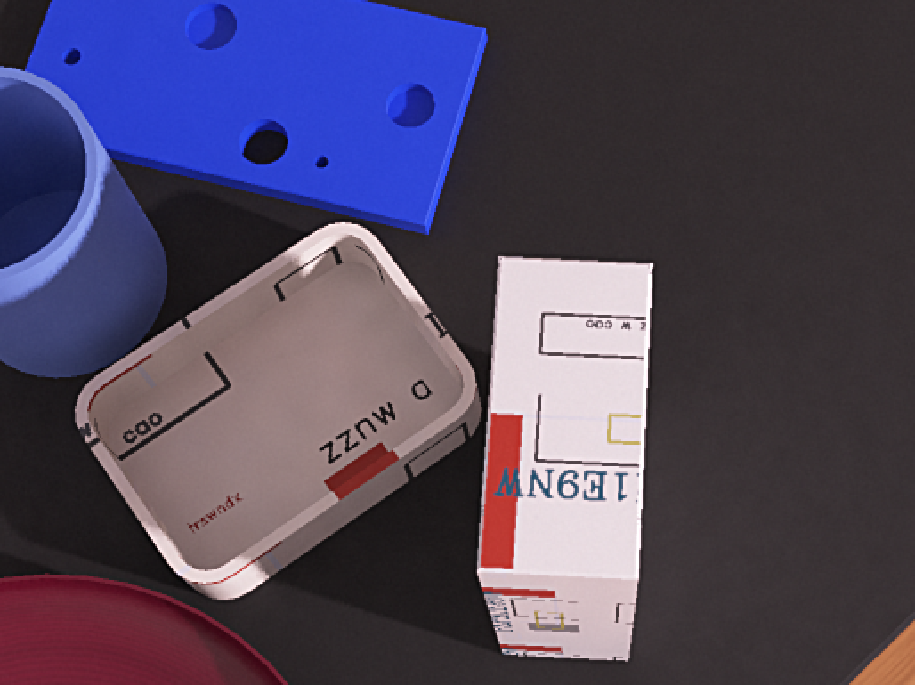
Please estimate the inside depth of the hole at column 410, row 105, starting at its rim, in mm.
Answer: 5 mm
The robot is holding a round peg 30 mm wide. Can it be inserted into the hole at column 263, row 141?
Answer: no
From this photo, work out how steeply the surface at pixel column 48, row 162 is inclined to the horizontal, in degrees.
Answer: 90 degrees
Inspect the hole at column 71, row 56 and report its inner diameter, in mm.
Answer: 6 mm
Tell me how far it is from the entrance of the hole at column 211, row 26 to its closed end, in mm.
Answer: 4 mm
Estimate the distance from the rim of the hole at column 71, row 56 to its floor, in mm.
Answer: 7 mm
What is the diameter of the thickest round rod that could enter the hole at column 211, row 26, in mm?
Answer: 18 mm
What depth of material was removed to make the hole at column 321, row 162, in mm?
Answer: 7 mm
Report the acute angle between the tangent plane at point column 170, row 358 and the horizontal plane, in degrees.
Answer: 90 degrees
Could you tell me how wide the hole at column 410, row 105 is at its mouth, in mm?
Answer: 16 mm
